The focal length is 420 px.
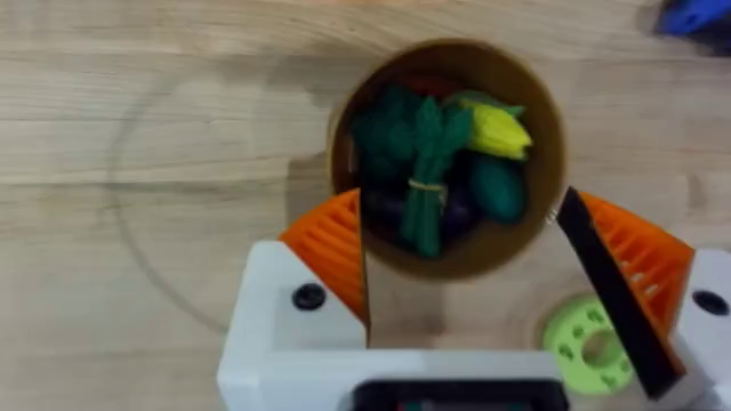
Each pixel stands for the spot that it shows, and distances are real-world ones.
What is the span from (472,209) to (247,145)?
0.175m

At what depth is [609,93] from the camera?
0.343m

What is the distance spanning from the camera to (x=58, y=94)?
0.984 feet

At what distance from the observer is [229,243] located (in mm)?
327

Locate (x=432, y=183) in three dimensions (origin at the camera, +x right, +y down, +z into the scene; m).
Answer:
(0.046, -0.017, 0.270)

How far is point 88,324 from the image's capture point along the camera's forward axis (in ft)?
1.064

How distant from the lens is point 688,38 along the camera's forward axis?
34.3 centimetres

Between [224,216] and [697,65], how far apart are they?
0.408 meters

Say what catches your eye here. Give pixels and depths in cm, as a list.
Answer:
- bucket [537, 105]: 26.8 cm
- vegetable [425, 171]: 26.7 cm

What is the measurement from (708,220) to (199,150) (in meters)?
0.436

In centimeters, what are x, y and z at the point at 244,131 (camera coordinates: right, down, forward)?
(-8.9, -5.9, 31.7)

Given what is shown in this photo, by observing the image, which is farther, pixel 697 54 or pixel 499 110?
pixel 697 54

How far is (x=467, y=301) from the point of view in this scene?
1.166 ft

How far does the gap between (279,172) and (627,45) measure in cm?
30.1

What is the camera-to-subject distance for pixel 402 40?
32.1 cm

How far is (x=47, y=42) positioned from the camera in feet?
0.967

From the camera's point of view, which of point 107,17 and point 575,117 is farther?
point 575,117
